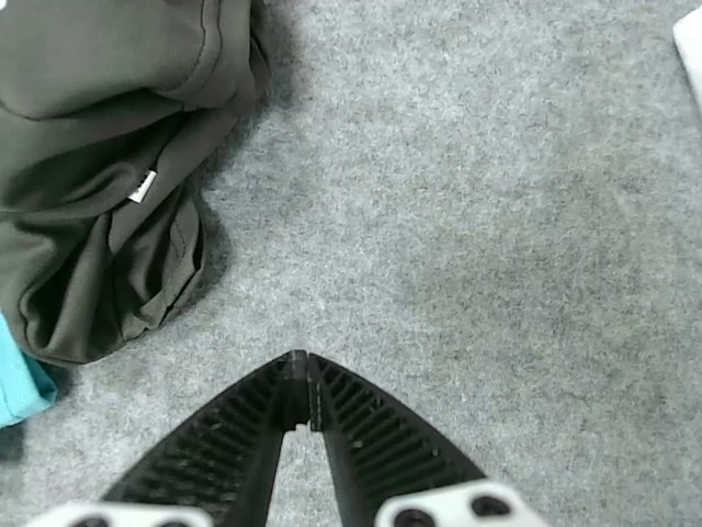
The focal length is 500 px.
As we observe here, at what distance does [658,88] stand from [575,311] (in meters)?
0.10

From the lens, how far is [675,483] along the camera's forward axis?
0.655 feet

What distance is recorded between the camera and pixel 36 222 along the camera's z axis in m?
0.18

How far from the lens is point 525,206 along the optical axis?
8.39 inches

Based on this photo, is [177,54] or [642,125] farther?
[642,125]

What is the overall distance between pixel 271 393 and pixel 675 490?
187 millimetres

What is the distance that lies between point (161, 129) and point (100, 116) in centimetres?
3.9

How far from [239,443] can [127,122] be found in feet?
0.38

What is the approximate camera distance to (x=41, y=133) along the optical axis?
0.15 m

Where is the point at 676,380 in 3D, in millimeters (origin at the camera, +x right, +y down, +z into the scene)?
(138, 49, 203)

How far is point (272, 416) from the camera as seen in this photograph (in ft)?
0.34

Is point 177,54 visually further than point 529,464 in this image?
No

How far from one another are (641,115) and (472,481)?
19.8 cm

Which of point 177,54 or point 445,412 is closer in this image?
point 177,54

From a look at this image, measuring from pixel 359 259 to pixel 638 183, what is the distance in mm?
123

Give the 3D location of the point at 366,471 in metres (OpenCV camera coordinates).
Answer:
(0.005, 0.036, 0.085)

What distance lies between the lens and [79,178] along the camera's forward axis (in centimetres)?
18.2

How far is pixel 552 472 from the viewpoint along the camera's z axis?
0.664 feet

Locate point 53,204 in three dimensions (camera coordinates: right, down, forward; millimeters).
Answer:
(-104, -20, 182)

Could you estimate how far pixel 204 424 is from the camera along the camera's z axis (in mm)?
96

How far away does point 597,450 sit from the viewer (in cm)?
20.2
